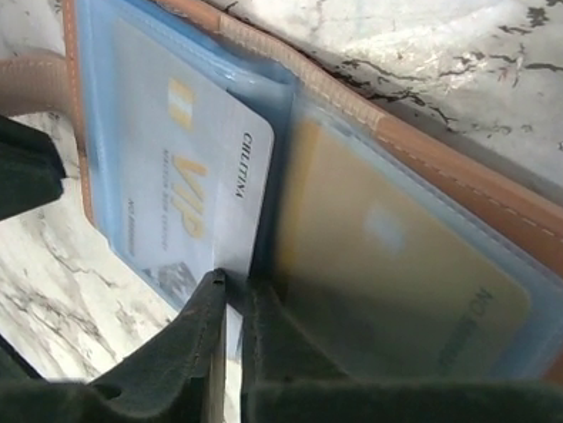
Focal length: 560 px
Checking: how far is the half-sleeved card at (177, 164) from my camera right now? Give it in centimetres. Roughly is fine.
14 centimetres
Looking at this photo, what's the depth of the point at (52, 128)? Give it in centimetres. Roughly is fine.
20 centimetres
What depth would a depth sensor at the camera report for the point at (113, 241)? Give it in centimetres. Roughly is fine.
19 centimetres
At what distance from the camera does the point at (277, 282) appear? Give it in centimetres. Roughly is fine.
14 centimetres
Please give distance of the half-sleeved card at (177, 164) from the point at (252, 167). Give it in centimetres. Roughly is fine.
3 centimetres
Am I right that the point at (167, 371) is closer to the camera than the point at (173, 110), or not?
yep
